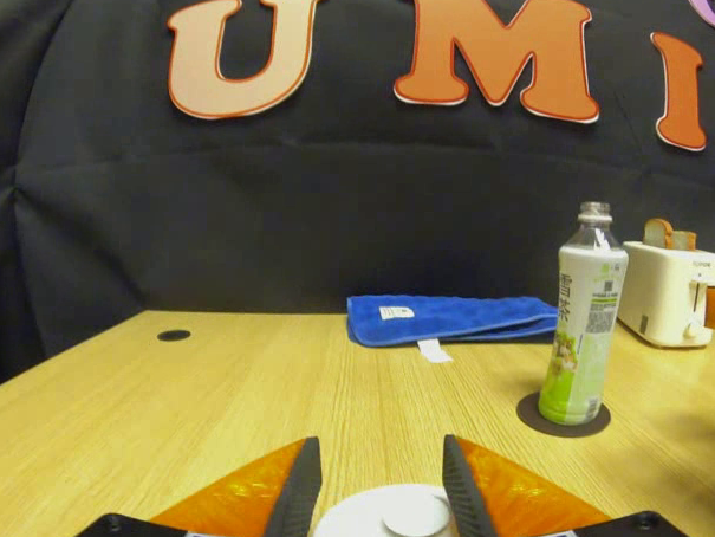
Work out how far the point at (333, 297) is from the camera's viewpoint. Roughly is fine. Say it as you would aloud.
Sixty-six centimetres.
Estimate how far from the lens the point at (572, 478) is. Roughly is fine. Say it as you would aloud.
Twenty-one centimetres.
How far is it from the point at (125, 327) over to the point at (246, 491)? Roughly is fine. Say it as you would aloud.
Sixty-two centimetres.
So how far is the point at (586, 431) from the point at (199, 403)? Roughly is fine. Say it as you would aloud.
Thirty-eight centimetres.
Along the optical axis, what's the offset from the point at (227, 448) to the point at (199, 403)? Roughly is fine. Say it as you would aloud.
Eight centimetres.
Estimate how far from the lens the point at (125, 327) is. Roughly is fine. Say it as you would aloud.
Fifty-nine centimetres.
